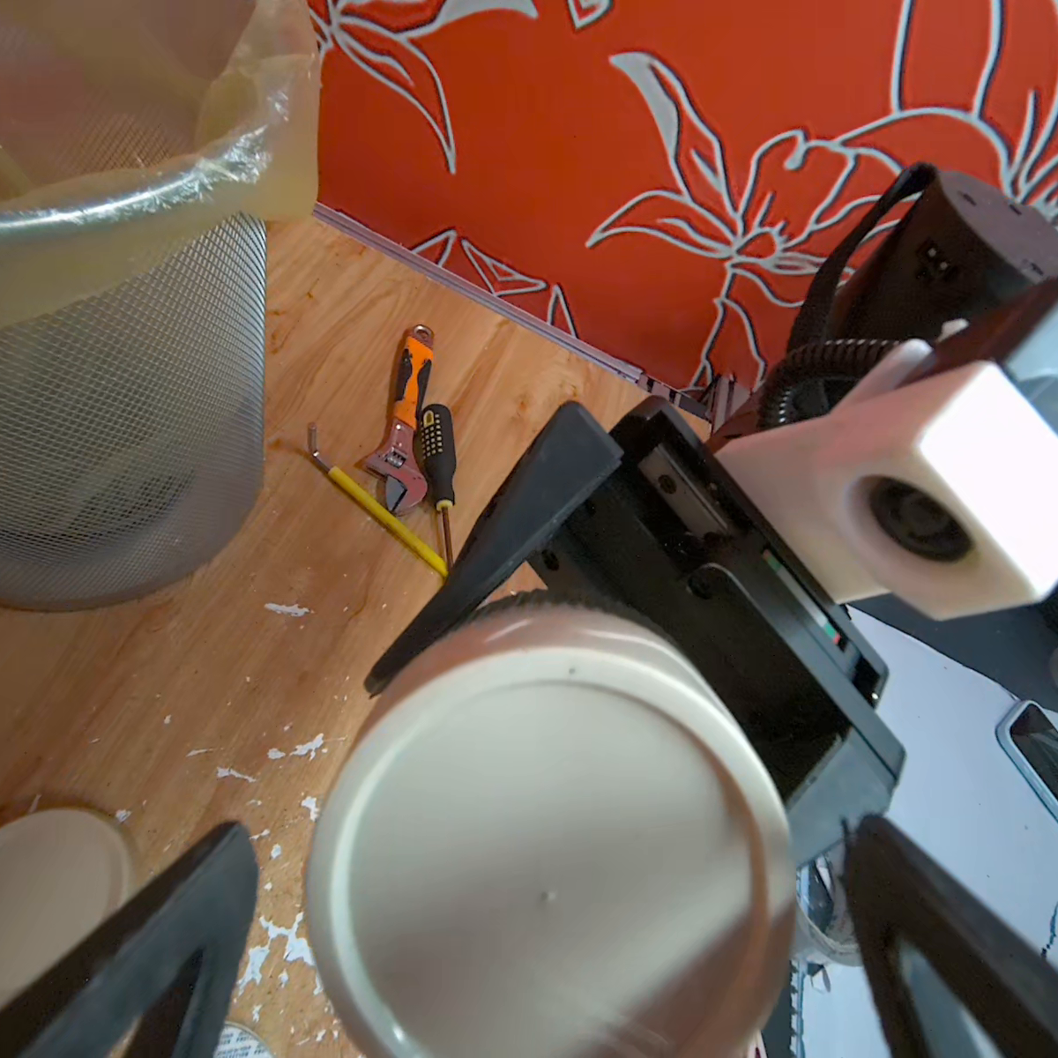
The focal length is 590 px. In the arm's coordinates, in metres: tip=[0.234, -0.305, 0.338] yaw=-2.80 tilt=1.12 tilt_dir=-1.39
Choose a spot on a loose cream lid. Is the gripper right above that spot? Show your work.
Loose cream lid: pixel (26, 907)
Spot straight below the gripper: (545, 847)
Offset right in the picture ≈ -0.168 m
Offset up in the picture ≈ 0.008 m, ignoring height (the point only appears below the landing spot because of the viewpoint)
Picture right, in the arm's axes = (cos(yaw), sin(yaw)) = (cos(-2.80), sin(-2.80)) = (-0.942, -0.335)
Picture up, in the arm's axes = (-sin(yaw), cos(yaw)) = (0.335, -0.942)
Move = offset right × picture right + offset up × picture up = -0.168 × (-0.942, -0.335) + 0.008 × (0.335, -0.942) = (0.161, 0.049) m
Goal = tip + move = (0.234, -0.305) + (0.161, 0.049) = (0.395, -0.256) m
Distance to move = √(0.161² + 0.049²) = 0.168 m
Lined up (within 0.02 m)? 0.168 ≥ 0.02, so no
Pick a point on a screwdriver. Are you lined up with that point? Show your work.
Screwdriver: pixel (439, 459)
Spot straight below the gripper: (545, 847)
Offset right in the picture ≈ 0.002 m
Offset up in the picture ≈ 0.312 m
Picture right, in the arm's axes = (cos(yaw), sin(yaw)) = (cos(-2.80), sin(-2.80)) = (-0.942, -0.335)
Picture up, in the arm's axes = (-sin(yaw), cos(yaw)) = (0.335, -0.942)
Move = offset right × picture right + offset up × picture up = 0.002 × (-0.942, -0.335) + 0.312 × (0.335, -0.942) = (0.103, -0.295) m
Goal = tip + move = (0.234, -0.305) + (0.103, -0.295) = (0.337, -0.600) m
Distance to move = √(0.103² + (-0.295)²) = 0.312 m
Lined up (within 0.02 m)? 0.312 ≥ 0.02, so no
